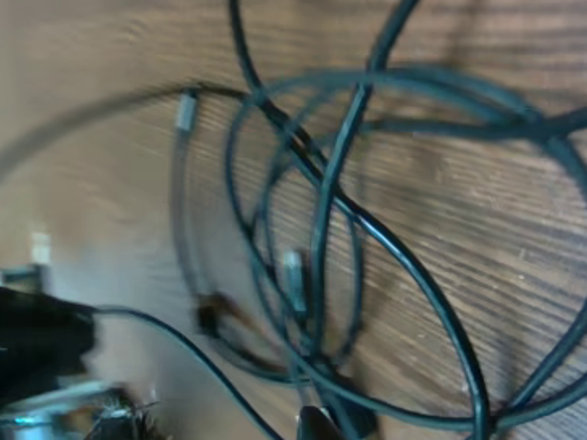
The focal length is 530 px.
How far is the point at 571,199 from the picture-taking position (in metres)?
0.145

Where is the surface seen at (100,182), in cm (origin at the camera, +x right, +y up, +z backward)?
(-19.2, 3.7, -50.4)

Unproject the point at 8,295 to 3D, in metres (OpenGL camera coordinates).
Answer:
(-0.107, -0.028, -0.184)

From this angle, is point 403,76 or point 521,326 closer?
point 521,326

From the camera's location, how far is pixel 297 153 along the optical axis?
232 millimetres

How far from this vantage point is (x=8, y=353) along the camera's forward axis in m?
0.179

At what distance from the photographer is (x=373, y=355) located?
21.3 cm

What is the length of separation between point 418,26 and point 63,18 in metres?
0.499

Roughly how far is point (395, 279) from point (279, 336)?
0.085m

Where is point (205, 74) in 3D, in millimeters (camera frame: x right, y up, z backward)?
(-51, 83, -298)

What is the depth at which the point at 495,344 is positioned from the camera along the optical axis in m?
0.168

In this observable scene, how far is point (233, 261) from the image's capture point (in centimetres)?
29.9

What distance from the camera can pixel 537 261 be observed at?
15.4cm

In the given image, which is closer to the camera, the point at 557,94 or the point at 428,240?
the point at 557,94

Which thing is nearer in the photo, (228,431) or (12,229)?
(228,431)

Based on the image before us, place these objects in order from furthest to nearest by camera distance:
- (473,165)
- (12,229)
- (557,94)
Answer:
(12,229)
(473,165)
(557,94)

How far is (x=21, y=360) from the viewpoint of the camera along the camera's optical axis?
18.3cm

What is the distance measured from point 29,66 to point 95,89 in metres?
0.357

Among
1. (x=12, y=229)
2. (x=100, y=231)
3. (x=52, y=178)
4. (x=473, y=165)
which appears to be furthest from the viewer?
(x=12, y=229)

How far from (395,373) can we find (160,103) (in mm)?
247

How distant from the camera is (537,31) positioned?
0.481 feet

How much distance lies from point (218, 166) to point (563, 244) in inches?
7.64

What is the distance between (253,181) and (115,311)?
0.324 meters
